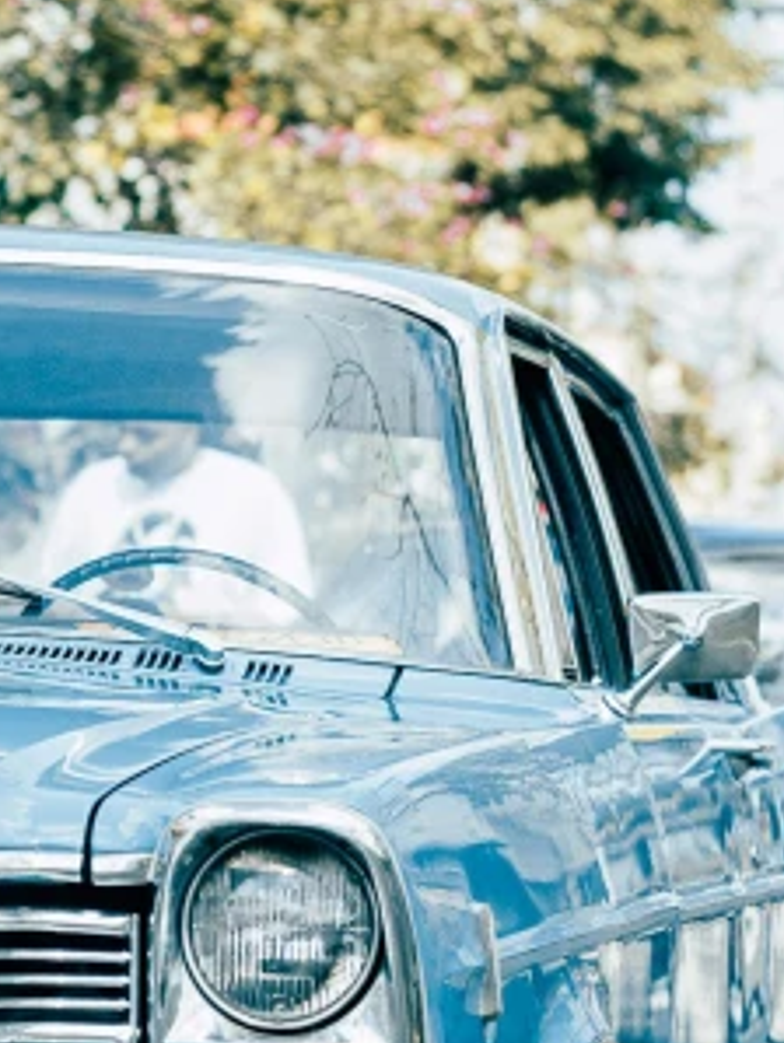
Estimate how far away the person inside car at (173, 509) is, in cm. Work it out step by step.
Endpoints: (36, 550), (309, 550)
Real span ~ 34.2 cm
Span in the image = 309 - 36 = 273 px
Focal length ~ 4310 px
Depth = focal length * real span / span in the image = 4310 * 34.2 / 273 = 539.9 cm
